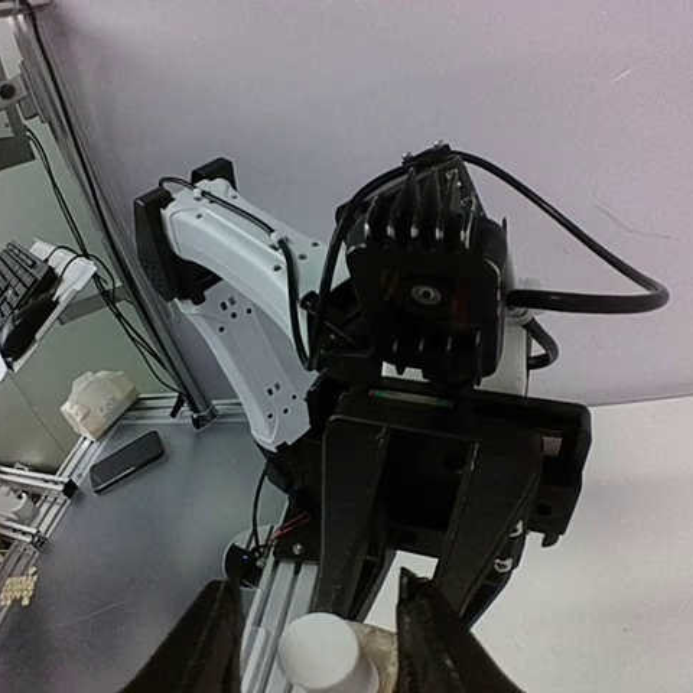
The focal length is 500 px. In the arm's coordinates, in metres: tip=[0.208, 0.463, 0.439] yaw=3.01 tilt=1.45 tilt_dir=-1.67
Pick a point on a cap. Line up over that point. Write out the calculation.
Cap: at (329, 657)
Where the gripper would land: (356, 641)
Gap right in the picture ≈ 0.000 m
Gap up in the picture ≈ -0.016 m
Picture right, in the arm's axes = (cos(yaw), sin(yaw)) = (cos(3.01), sin(3.01)) = (-0.991, 0.131)
Picture up, in the arm's axes = (-sin(yaw), cos(yaw)) = (-0.131, -0.991)
Move = gap right × picture right + gap up × picture up = 0.000 × (-0.991, 0.131) + (-0.016) × (-0.131, -0.991) = (0.002, 0.016) m
Target = tip + move = (0.208, 0.463) + (0.002, 0.016) = (0.210, 0.479) m
Length of the move = √(0.002² + 0.016²) = 0.016 m
Lined up to begin with (within 0.02 m)? 0.016 < 0.02, so yes
